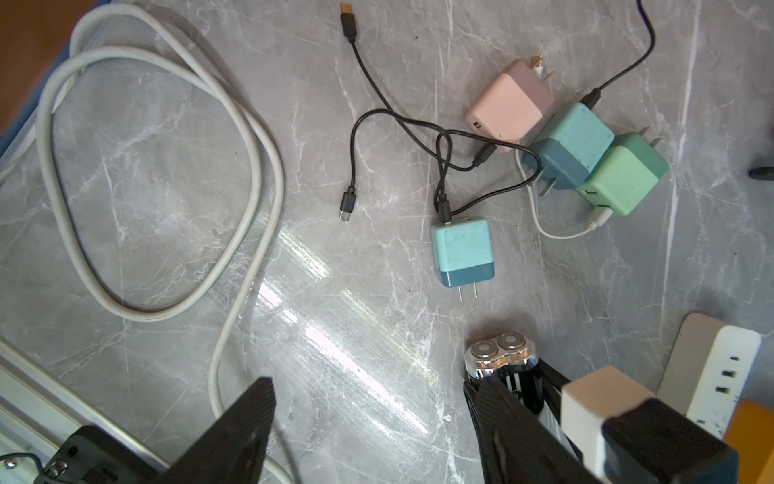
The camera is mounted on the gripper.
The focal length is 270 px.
Operator: How far from the tips of my gripper is the teal charger at pixel (463, 254)? Measure in m.
Robot: 0.132 m.
